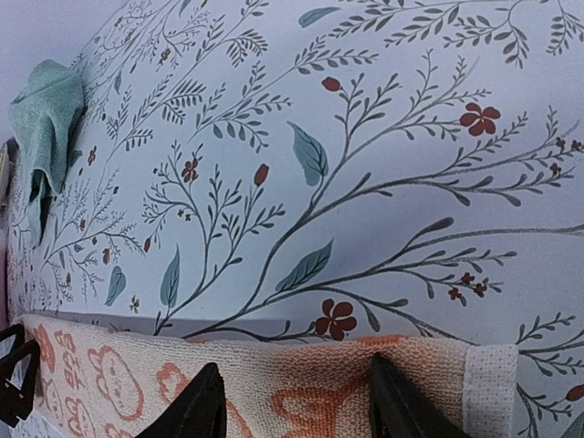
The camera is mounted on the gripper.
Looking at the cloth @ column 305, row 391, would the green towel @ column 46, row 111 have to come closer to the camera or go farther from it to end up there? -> Closer
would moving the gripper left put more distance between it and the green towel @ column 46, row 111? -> No
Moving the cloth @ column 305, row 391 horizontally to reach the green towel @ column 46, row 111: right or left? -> Left
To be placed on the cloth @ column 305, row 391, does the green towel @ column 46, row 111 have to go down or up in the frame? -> Down
